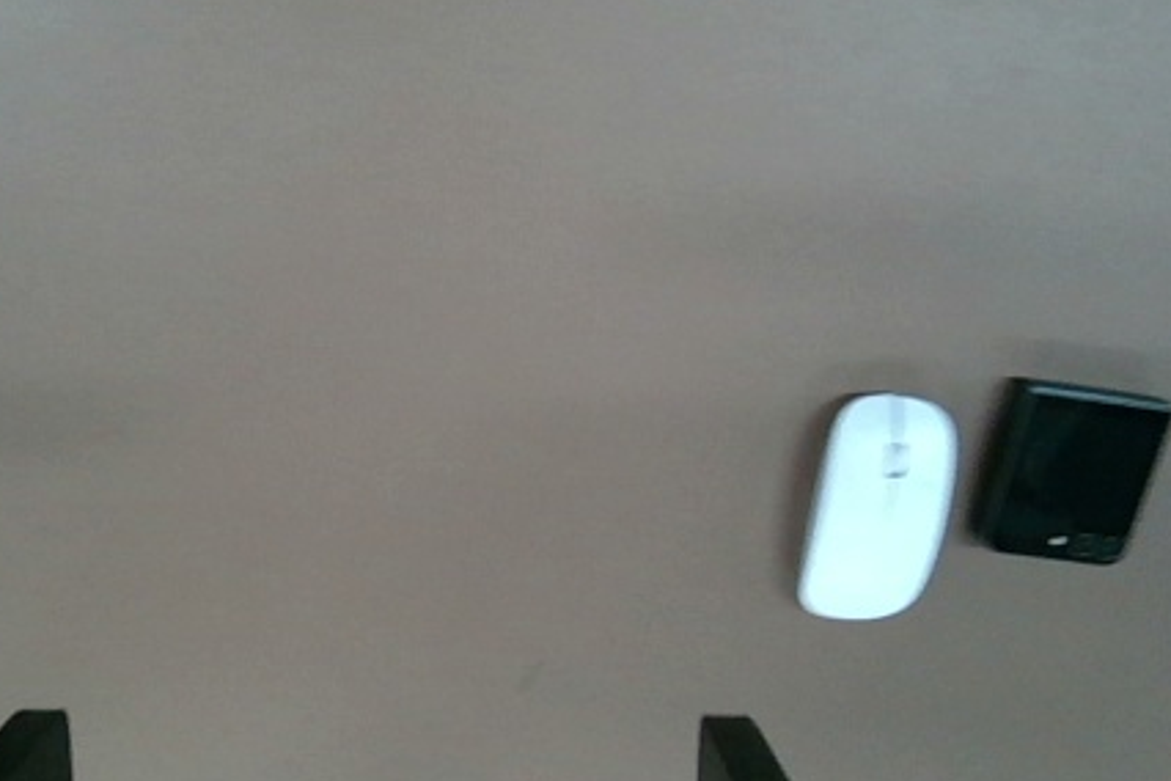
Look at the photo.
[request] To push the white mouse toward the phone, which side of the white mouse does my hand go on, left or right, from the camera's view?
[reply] left
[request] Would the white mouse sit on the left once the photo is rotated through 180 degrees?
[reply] yes
